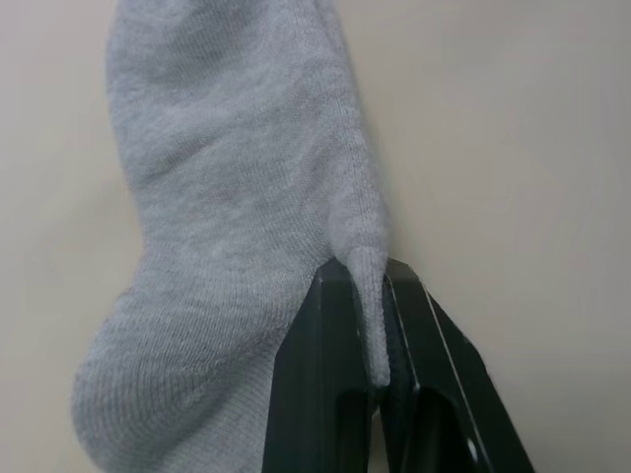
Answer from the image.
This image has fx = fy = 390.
**How far is the point at 344,339 to the point at 110,80, in centimeters? Digits only.**
12.6

**Say the depth of the point at 222,280. (Unit: centimeters) Digits only.**
9.6

**camera to the point at 110,80 distance pls
(Unit: centimeters) Digits only.**
13.3

**Work out how much farther the point at 154,204 lies from the camera than the point at 324,272 does. (Unit: centimeters) Digits only.**
4.1

**Under 30 centimeters from the camera, the point at 200,35? Answer yes or no.**
yes

**Find the depth of the point at 383,363. (Unit: centimeters) Digits only.**
6.5

